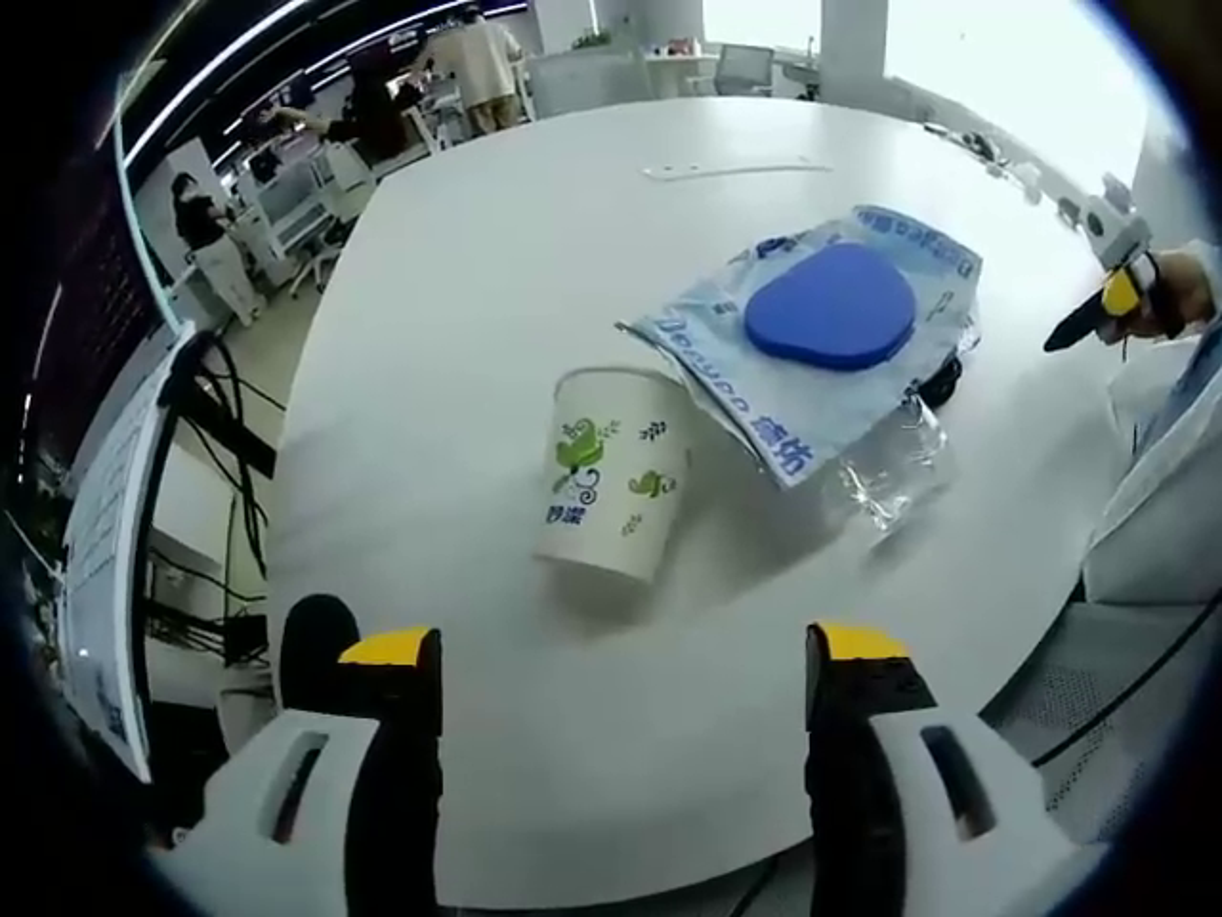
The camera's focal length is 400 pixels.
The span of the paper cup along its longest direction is 7.9 cm.
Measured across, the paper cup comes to 5.6 cm.
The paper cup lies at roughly 15.6 cm from the camera.
